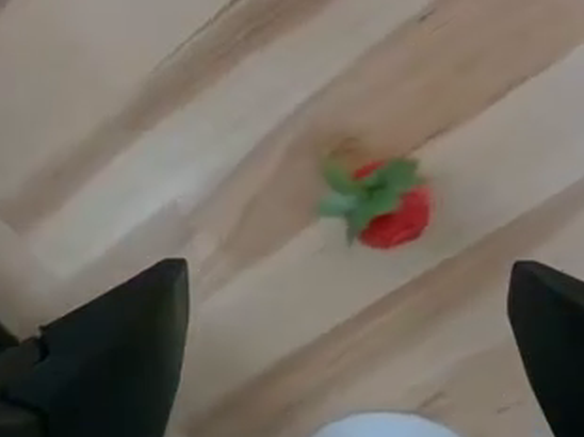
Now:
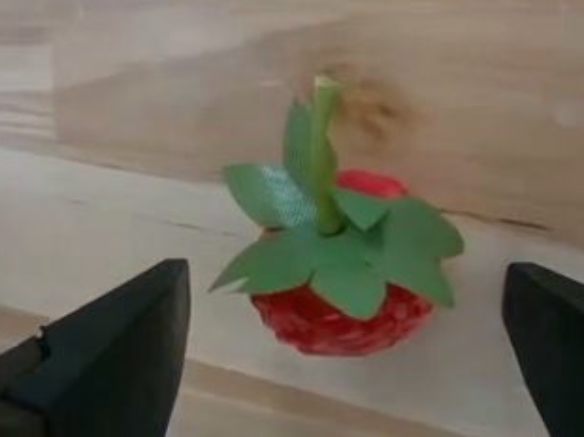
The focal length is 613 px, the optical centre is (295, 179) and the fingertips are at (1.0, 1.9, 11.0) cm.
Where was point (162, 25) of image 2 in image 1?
[245, 181]
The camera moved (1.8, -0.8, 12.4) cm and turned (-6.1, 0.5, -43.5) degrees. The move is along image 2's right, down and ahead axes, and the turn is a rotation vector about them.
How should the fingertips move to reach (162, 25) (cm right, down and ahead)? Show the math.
Same point in image 1: (245, 181)
Lens distortion: small
Corrected for the turn = (245, 181) rotated by (6.1, -0.5, 43.5) degrees = (276, 84)
Disparity in x = 276 − 162 = 114 px
Pixels from centre = 276 − 295 = -19 px
Depth = (focal length × move right − pixels from centre × move ahead) / disparity = (613 × 1.8 − (-19) × 12.4) / 114 = (1103.4 − (-235.6)) / 114 = 1339 / 114 = 11.7 cm
Right of the camera = (x − centre x) × depth / focal length = (162 − 295) × 11.7 / 613 = -2.5 cm
Down from the camera = (y − centre y) × depth / focal length = (25 − 179) × 11.7 / 613 = -2.9 cm
Offset = (right, down, depth) − fingertips = (-2.5, -2.9, 11.7) − (1.0, 1.9, 11.0) = (-3.5, -4.8, 0.7) cm
Would the fingertips close on that exact spot? no
